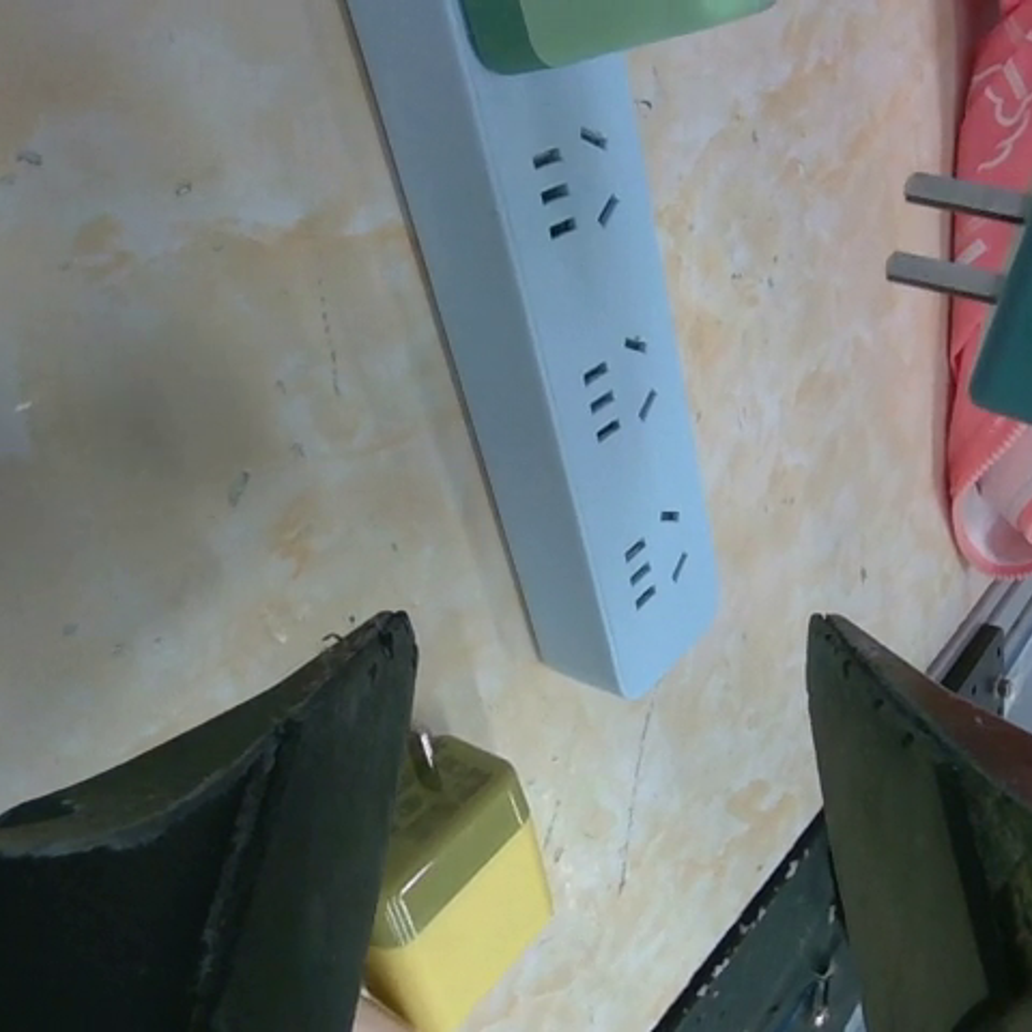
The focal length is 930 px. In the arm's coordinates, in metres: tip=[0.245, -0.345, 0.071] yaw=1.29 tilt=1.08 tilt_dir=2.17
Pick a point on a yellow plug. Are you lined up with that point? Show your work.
Yellow plug: at (463, 897)
Spot straight below the gripper: (378, 587)
Error right in the image ≈ 0.001 m
Error up in the image ≈ -0.058 m
Image right, in the arm's axes = (cos(yaw), sin(yaw)) = (cos(1.29), sin(1.29)) = (0.277, 0.961)
Image up, in the arm's axes = (-sin(yaw), cos(yaw)) = (-0.961, 0.277)
Move = error right * image right + error up * image up = 0.001 * (0.277, 0.961) + (-0.058) * (-0.961, 0.277) = (0.056, -0.015) m
New position = tip + move = (0.245, -0.345) + (0.056, -0.015) = (0.301, -0.360) m
Length of the move = sqrt(0.056^2 + (-0.015)^2) = 0.058 m
Lined up (within 0.02 m)? 0.058 >= 0.02, so no
